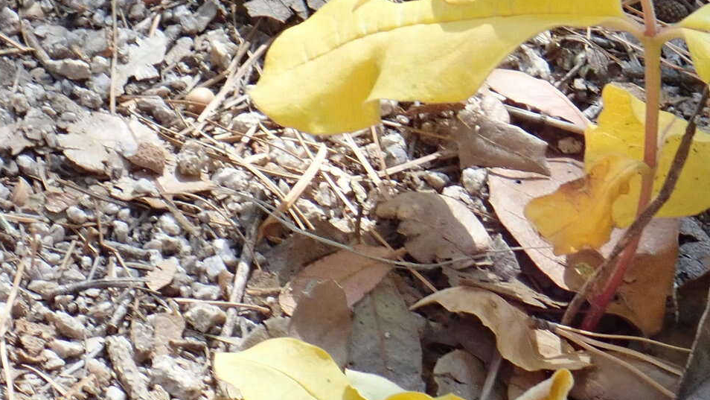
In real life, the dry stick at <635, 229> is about 51 mm long.
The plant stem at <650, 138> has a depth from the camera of 300 mm.
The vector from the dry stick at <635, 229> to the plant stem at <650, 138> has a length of 17 mm.
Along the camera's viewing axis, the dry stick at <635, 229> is 298 mm out.
